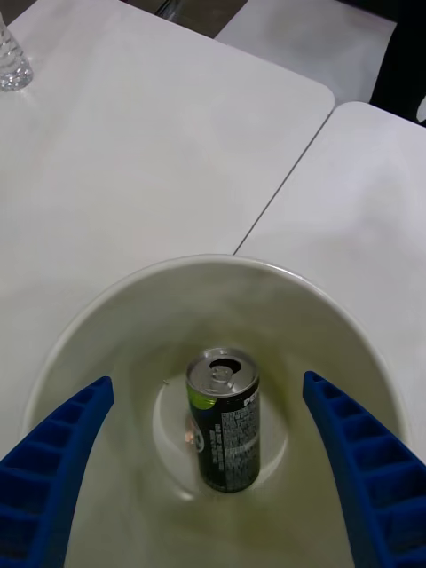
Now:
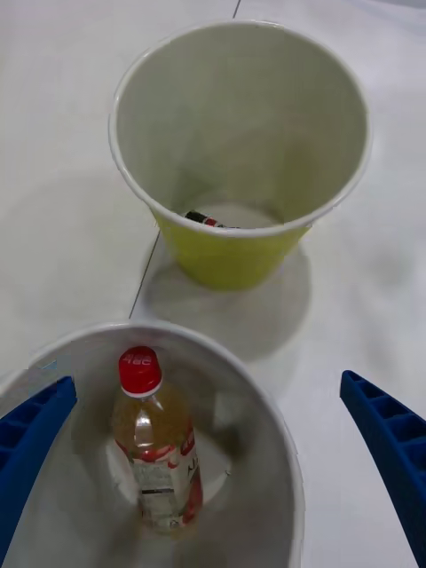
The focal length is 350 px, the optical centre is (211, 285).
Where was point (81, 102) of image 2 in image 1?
[113, 197]
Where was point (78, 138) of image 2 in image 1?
[96, 239]
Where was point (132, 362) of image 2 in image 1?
out of view
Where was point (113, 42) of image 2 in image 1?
[170, 135]
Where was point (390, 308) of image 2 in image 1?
out of view
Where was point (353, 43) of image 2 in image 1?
out of view
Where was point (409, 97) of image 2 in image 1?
out of view
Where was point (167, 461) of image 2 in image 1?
out of view
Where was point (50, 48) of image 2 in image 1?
[104, 127]
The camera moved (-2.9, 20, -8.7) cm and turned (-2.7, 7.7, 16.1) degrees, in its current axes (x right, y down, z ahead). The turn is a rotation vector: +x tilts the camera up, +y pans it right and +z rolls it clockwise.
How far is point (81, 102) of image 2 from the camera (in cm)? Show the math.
Same point in image 1: (113, 197)
Lens distortion: small
Corrected for the turn = (113, 197) rotated by (2.7, -7.7, -16.1) degrees = (34, 214)
Parallax in y = 214 - 102 = 112 px
Pixels from centre = 214 - 285 = -71 px
Depth = (focal length * move down - pixels from centre * move ahead) / parallax = (350 * 20 - (-71) * (-8.7)) / 112 = (7000 - 617.7) / 112 = 6382.3 / 112 = 57.0 cm
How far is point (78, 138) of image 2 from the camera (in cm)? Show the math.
Same point in image 1: (96, 239)
Lens distortion: small
Corrected for the turn = (96, 239) rotated by (2.7, -7.7, -16.1) degrees = (30, 262)
Parallax in y = 262 - 138 = 124 px
Pixels from centre = 262 - 285 = -23 px
Depth = (focal length * move down - pixels from centre * move ahead) / parallax = (350 * 20 - (-23) * (-8.7)) / 124 = (7000 - 200.1) / 124 = 6799.9 / 124 = 54.8 cm
